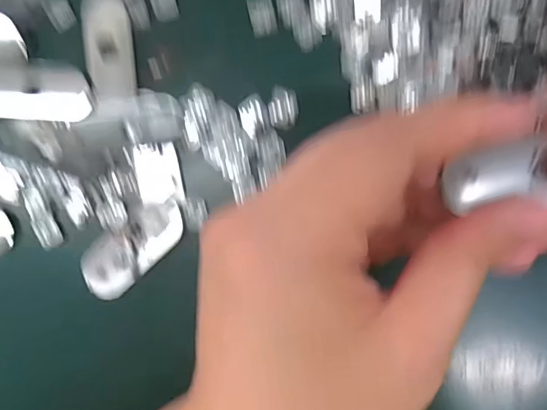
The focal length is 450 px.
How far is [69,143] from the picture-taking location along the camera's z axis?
0.188 m

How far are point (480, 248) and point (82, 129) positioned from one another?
155mm

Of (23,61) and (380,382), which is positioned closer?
(380,382)

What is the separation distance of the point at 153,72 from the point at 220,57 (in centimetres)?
2.9

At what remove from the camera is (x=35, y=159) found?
19.1 cm

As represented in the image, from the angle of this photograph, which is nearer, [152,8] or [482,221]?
[482,221]

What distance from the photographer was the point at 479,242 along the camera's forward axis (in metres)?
0.115

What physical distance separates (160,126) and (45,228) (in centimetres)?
6.5

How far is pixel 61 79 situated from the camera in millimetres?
188

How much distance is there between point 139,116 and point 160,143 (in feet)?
0.046

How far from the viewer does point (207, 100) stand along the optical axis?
0.607 ft

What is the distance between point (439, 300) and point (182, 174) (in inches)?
4.63

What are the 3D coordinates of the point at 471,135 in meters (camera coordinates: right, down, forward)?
(0.048, -0.017, 0.108)

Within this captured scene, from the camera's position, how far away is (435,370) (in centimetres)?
10.9

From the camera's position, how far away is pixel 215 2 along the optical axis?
187mm

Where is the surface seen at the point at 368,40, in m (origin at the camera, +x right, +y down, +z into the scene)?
(0.038, -0.066, 0.180)

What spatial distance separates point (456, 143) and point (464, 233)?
23 mm

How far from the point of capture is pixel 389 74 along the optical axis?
0.181 meters

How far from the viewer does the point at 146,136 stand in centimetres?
18.8

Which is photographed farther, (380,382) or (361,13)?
(361,13)

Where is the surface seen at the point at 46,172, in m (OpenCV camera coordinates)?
(-0.094, -0.014, 0.192)
